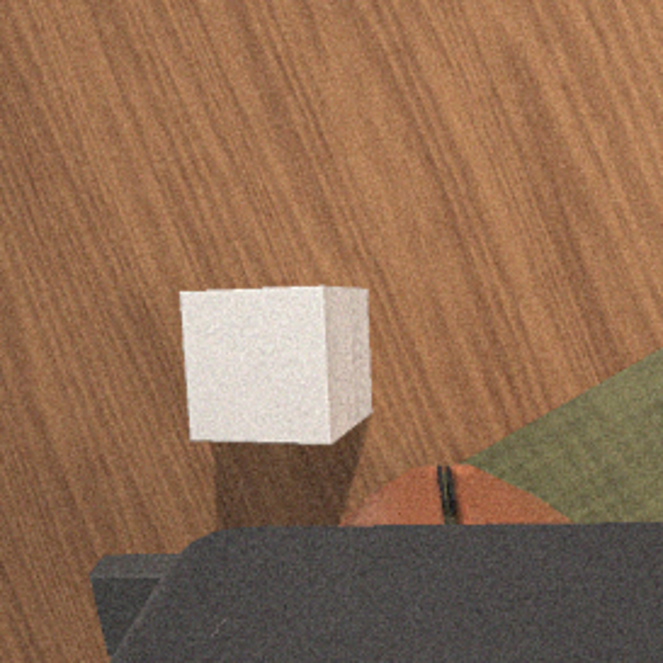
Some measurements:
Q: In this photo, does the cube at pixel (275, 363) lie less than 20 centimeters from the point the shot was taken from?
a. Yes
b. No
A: a
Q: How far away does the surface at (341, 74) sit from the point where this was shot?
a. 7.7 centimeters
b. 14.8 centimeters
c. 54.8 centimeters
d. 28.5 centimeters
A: b
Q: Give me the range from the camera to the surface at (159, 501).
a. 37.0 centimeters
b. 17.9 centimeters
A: b
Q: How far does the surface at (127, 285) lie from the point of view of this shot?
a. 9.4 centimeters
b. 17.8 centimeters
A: b
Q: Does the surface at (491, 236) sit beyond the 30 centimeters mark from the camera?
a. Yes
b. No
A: b
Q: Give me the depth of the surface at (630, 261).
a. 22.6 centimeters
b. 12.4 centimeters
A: b
